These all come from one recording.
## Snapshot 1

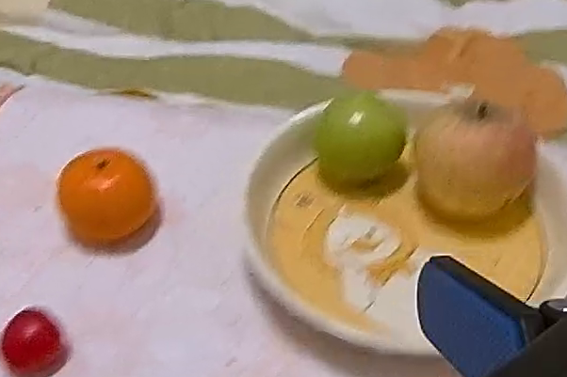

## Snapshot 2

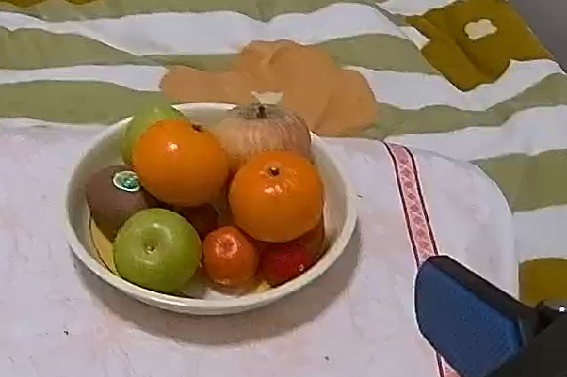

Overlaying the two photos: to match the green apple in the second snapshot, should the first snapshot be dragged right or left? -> left
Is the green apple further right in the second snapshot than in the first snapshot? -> no
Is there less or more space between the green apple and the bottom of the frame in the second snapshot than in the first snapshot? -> less
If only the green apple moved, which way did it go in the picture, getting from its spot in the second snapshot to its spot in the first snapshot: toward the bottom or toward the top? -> toward the top
